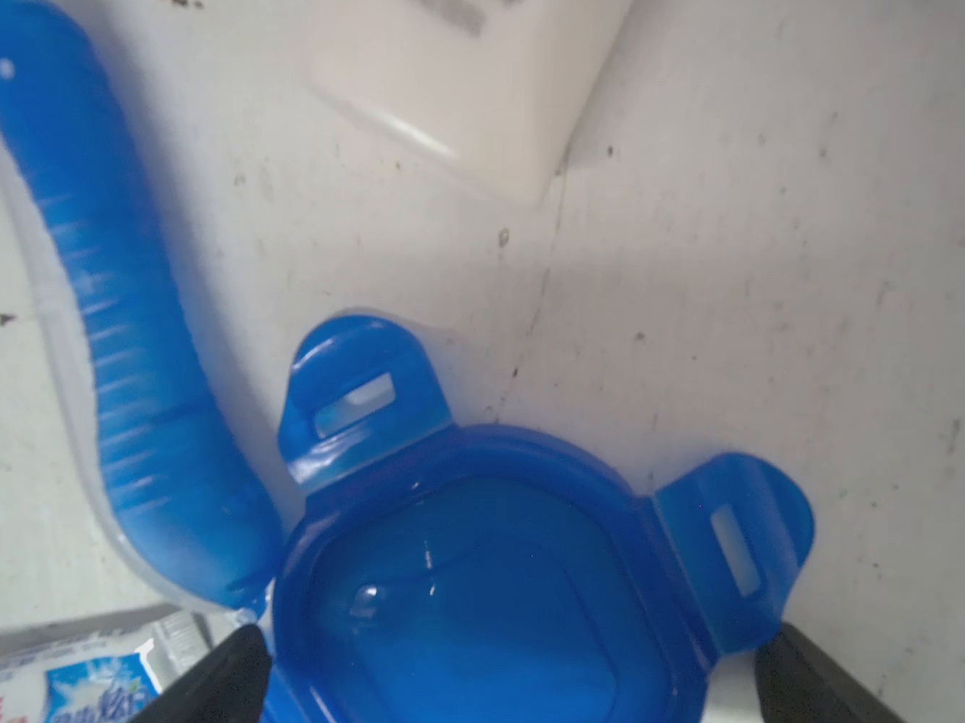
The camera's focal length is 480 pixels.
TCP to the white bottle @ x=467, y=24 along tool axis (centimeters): 1.1
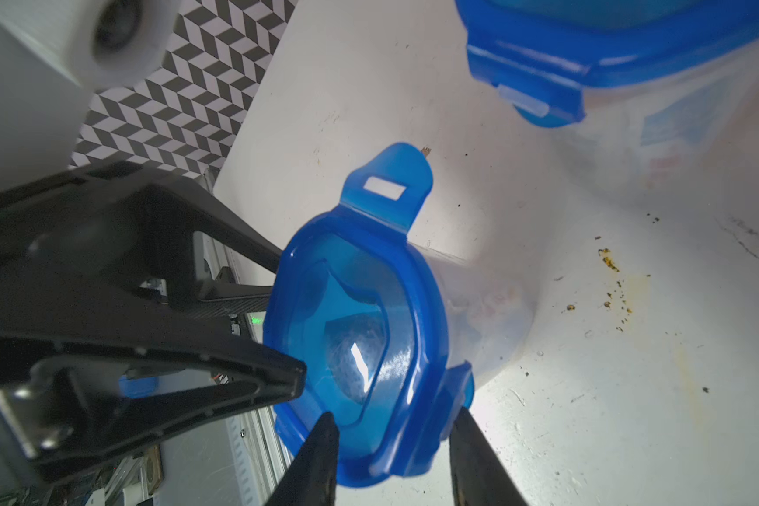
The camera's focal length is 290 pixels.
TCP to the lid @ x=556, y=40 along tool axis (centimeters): 1.4
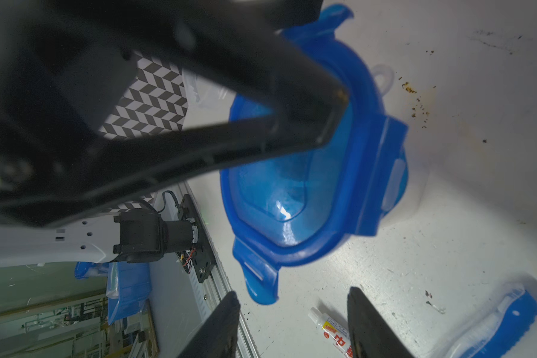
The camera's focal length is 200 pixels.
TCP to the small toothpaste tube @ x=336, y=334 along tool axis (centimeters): 5.9
